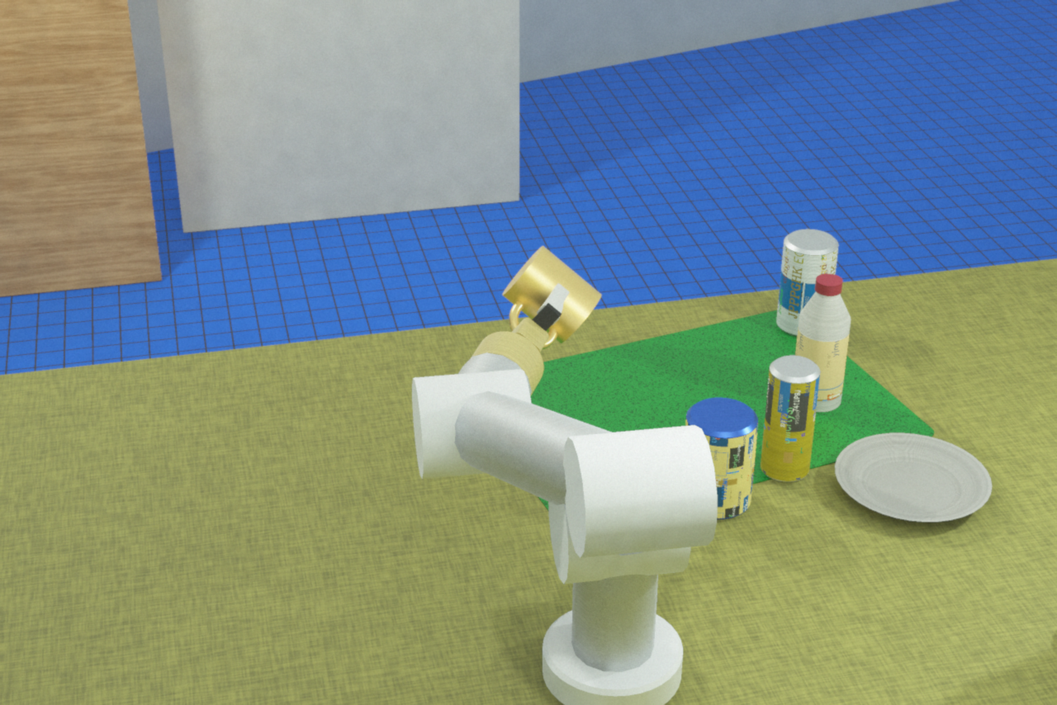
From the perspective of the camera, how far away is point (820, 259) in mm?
1995

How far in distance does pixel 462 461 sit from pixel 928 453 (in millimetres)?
565

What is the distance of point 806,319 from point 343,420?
0.54m

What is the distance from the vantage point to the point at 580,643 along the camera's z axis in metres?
1.48

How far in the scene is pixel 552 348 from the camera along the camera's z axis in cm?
203.3

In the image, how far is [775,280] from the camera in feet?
11.48

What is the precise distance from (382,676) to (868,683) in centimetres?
44.7

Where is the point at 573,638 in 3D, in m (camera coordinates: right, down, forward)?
(0.041, 0.260, 1.497)

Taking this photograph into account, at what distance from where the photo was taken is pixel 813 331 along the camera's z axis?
6.099 ft

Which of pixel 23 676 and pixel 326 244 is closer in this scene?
pixel 23 676

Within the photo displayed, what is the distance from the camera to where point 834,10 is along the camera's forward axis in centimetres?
485.4

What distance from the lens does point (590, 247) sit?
362.6 centimetres

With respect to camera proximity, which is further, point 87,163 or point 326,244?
point 326,244

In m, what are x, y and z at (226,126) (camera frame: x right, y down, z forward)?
(-0.654, -0.489, 3.568)

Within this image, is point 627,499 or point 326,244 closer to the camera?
point 627,499

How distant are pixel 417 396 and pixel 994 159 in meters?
2.82

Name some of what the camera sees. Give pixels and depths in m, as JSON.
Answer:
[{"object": "bottle", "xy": [826, 338], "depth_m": 1.858}, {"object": "can", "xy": [789, 418], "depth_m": 1.740}]

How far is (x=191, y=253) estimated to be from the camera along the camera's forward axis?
359.4 centimetres
